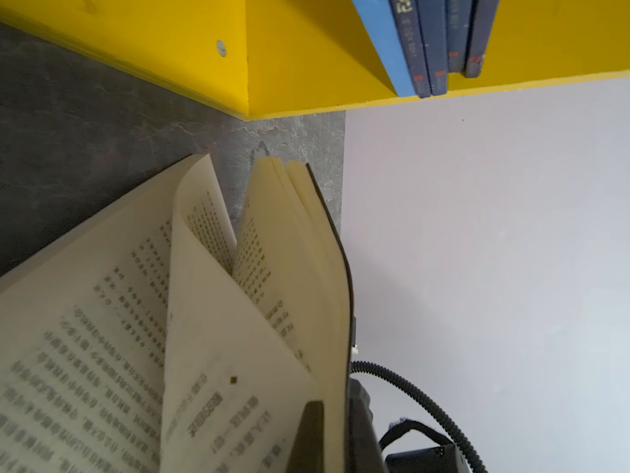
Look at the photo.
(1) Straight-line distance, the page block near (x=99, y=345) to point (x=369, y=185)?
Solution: 18.3 in
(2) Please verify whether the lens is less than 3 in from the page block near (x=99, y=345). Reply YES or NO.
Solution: NO
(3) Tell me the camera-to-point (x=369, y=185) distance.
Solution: 21.4 in
